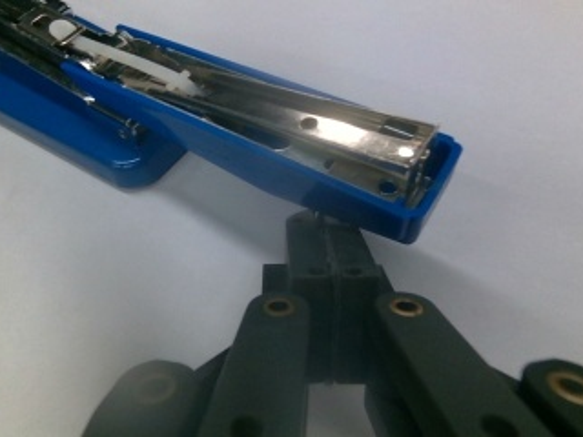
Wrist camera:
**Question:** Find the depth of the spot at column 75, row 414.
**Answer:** The depth is 9.5 cm.

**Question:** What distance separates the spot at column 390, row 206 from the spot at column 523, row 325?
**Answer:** Roughly 5.4 cm in a straight line.

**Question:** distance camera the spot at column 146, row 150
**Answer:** Maybe 12.5 cm.

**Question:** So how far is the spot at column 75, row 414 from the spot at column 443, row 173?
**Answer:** 10.5 cm or so.

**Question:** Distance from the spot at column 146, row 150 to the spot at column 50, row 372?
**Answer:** Close to 6.8 cm.

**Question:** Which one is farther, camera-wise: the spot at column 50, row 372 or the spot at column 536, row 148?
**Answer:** The spot at column 536, row 148 is further away.

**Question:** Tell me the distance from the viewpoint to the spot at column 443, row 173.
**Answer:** Roughly 9.0 cm from the viewpoint.

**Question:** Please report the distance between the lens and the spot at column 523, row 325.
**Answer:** I'd say 10.5 cm.

